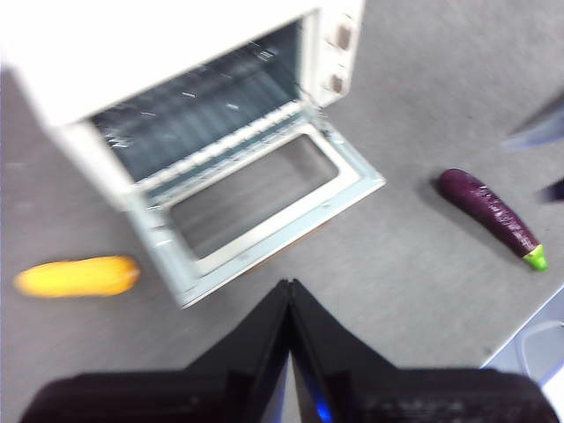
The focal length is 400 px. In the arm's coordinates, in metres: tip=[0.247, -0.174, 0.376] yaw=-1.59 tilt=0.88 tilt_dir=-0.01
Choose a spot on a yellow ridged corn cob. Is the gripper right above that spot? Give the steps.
Yellow ridged corn cob: pixel (110, 275)
Where the gripper would land: (295, 405)
Gap right in the image ~ -0.213 m
Gap up in the image ~ 0.134 m
Image right, in the arm's axes = (cos(yaw), sin(yaw)) = (cos(-1.59), sin(-1.59)) = (-0.019, -1.000)
Image up, in the arm's axes = (-sin(yaw), cos(yaw)) = (1.000, -0.019)
Move = gap right * image right + gap up * image up = -0.213 * (-0.019, -1.000) + 0.134 * (1.000, -0.019) = (0.138, 0.210) m
Goal = tip + move = (0.247, -0.174) + (0.138, 0.210) = (0.385, 0.036) m
Distance to move = sqrt(0.138**2 + 0.210**2) = 0.251 m
Lined up (within 0.02 m)? 0.251 >= 0.02, so no
